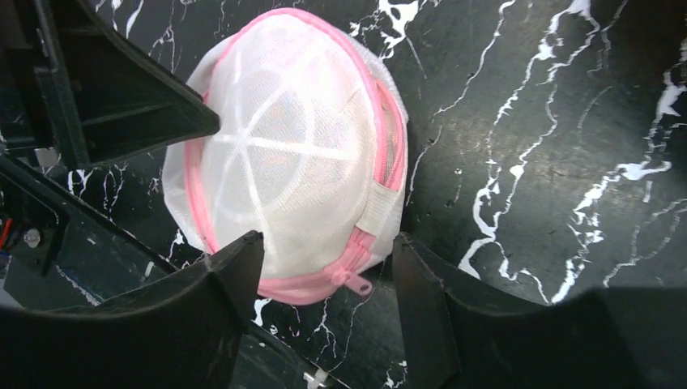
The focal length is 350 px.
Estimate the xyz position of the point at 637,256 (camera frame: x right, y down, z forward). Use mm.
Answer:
(155, 31, 184)

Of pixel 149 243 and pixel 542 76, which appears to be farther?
pixel 149 243

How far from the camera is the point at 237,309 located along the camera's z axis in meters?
0.11

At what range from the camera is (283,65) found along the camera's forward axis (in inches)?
7.43

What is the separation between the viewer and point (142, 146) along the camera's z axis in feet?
0.63

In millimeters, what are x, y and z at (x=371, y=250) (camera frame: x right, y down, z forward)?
(15, 28, 188)

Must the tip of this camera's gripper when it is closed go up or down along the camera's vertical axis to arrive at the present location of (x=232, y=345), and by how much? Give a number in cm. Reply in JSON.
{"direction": "down", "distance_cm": 2.7}

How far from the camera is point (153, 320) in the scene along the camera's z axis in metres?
0.06

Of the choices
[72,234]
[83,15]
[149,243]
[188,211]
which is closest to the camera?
[83,15]

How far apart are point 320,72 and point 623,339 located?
0.569 ft

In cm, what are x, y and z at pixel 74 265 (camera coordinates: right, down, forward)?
(-26.1, 6.5, 33.5)

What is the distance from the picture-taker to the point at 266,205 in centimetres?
19.3

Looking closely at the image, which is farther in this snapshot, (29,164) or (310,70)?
(29,164)

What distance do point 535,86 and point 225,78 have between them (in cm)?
18.2

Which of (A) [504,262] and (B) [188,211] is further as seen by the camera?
(B) [188,211]

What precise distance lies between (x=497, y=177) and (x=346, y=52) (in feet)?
0.37

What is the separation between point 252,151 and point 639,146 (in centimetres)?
20.8

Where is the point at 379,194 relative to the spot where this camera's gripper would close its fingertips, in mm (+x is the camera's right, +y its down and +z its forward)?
(26, -19, 31)

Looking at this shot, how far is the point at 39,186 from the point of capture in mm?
351

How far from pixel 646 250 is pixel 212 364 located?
0.21 meters

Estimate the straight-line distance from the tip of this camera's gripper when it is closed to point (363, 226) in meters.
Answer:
0.04

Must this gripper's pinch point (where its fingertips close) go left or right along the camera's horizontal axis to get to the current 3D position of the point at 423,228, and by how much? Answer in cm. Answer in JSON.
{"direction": "right", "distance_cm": 5.8}

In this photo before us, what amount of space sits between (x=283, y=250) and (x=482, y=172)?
0.12 m

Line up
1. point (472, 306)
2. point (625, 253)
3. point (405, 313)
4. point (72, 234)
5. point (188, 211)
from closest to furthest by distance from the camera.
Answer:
point (472, 306) < point (405, 313) < point (625, 253) < point (188, 211) < point (72, 234)

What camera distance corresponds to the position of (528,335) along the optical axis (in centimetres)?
4.7

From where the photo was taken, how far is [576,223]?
193 mm

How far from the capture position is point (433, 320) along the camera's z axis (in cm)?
8.1
